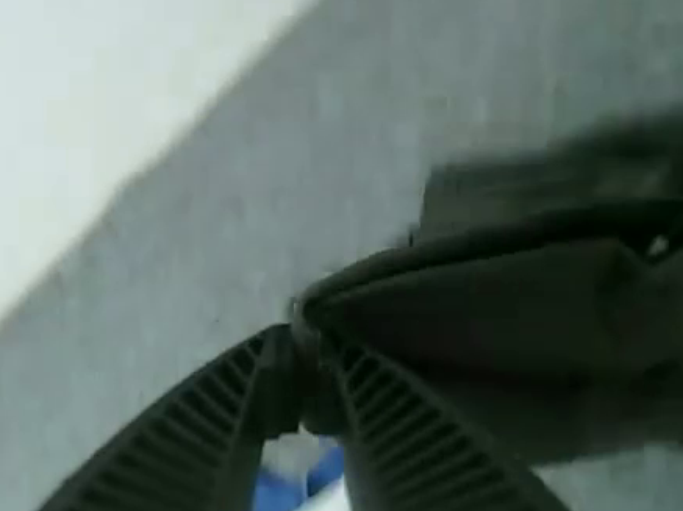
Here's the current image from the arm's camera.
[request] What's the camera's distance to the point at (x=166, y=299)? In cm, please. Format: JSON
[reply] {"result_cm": 46.0}
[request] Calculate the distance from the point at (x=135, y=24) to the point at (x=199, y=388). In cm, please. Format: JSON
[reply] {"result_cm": 38.9}
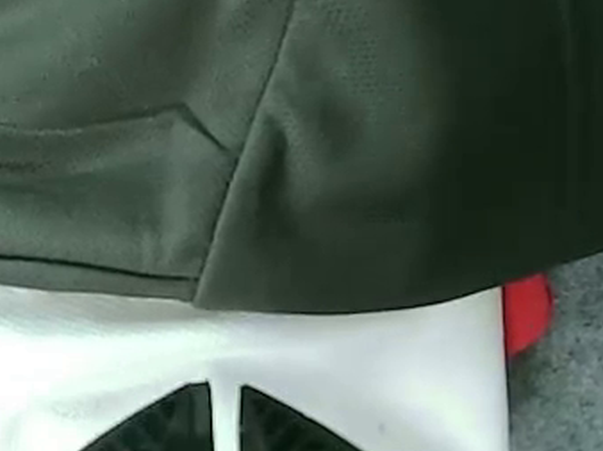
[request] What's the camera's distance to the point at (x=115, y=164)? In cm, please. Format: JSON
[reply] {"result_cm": 15.3}
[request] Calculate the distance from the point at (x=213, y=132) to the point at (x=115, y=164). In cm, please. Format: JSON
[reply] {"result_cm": 2.0}
